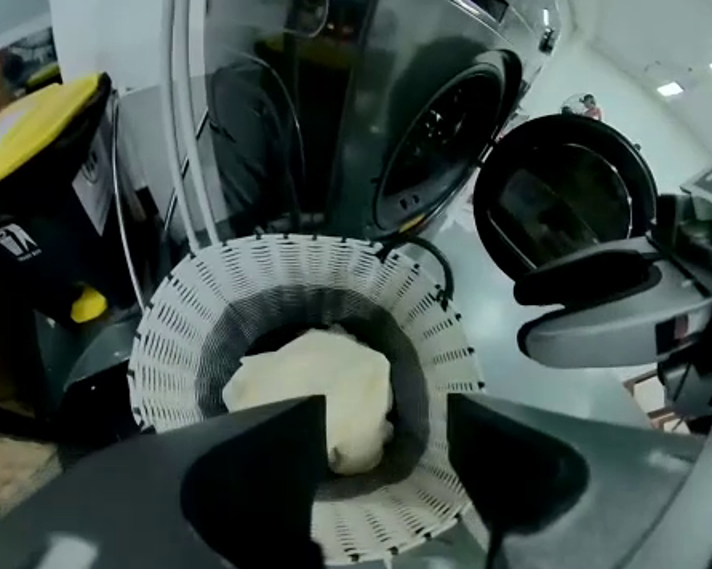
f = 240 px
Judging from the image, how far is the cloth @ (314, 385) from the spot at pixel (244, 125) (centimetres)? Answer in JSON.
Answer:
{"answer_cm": 48}
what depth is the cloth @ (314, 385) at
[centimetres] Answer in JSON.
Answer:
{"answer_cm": 42}
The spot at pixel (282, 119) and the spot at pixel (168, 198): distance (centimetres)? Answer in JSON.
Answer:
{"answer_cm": 51}
